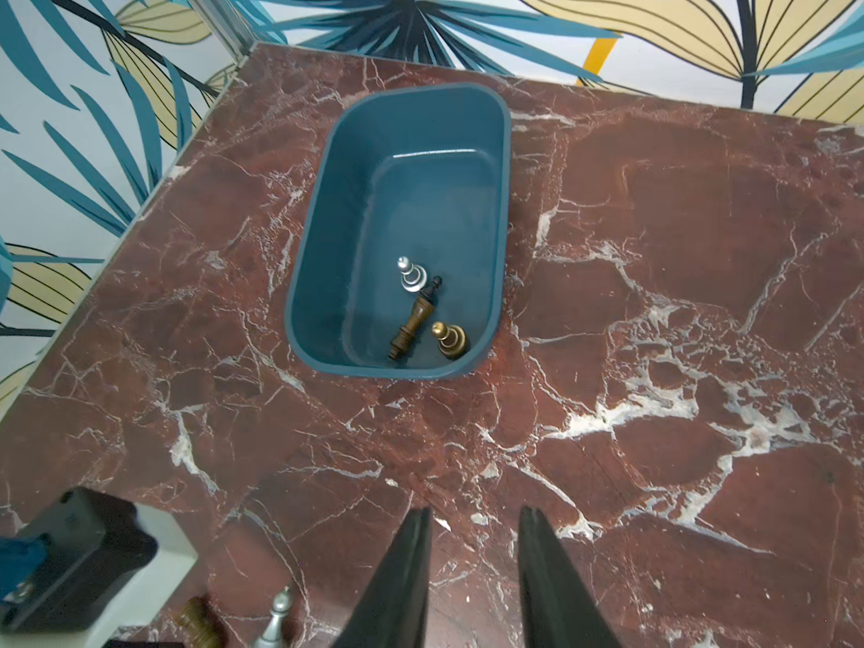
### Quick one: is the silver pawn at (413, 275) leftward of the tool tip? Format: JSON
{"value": true}

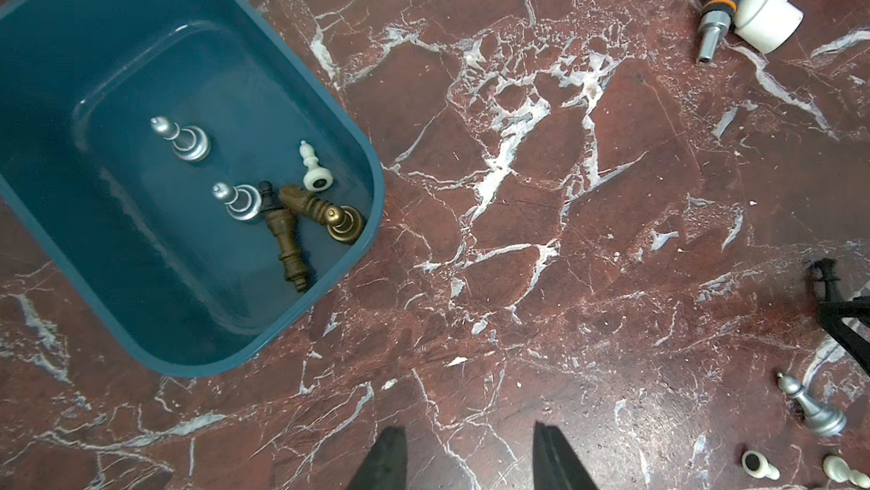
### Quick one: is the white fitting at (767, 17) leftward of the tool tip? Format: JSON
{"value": false}

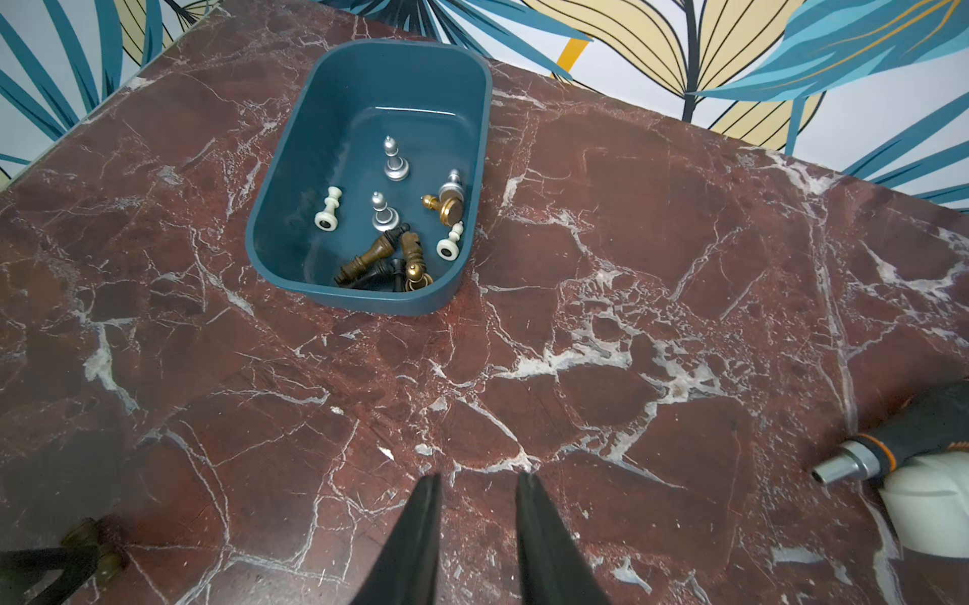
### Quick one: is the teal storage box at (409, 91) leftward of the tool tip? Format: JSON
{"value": true}

